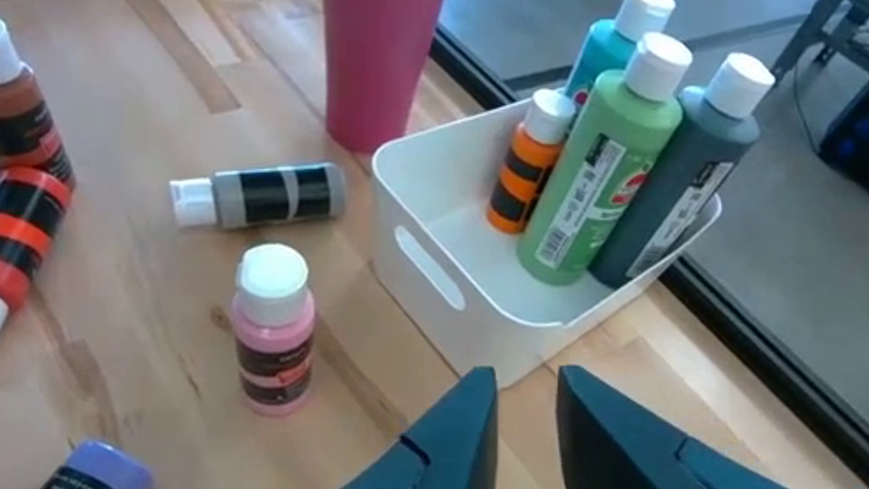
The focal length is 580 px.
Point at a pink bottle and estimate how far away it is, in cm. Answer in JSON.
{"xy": [273, 305], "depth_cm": 22.0}
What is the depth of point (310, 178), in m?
0.349
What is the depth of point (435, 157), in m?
0.349
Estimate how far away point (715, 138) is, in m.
0.302
